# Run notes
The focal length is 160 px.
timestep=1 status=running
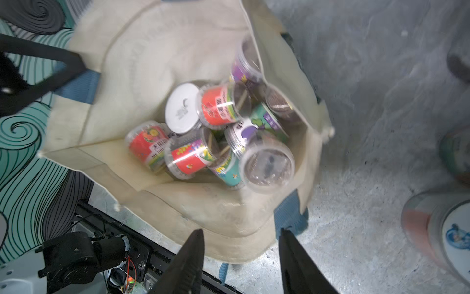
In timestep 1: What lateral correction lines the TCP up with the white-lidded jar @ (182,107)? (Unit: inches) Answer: 3.9 in left, roughly.
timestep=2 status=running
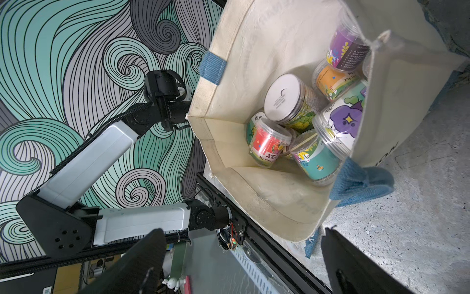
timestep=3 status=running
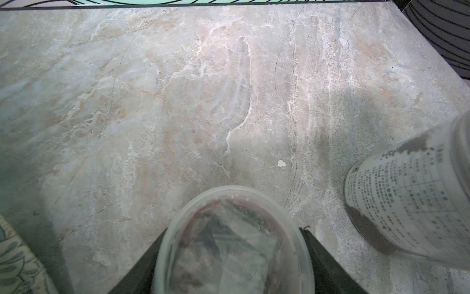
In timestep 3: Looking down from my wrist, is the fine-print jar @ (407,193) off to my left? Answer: No.
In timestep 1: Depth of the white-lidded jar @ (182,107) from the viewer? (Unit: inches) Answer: 10.8 in, roughly.
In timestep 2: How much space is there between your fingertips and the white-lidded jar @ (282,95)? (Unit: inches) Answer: I'd put it at 10.5 in.
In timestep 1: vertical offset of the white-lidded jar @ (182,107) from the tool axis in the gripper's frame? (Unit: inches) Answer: Approximately 0.7 in up.
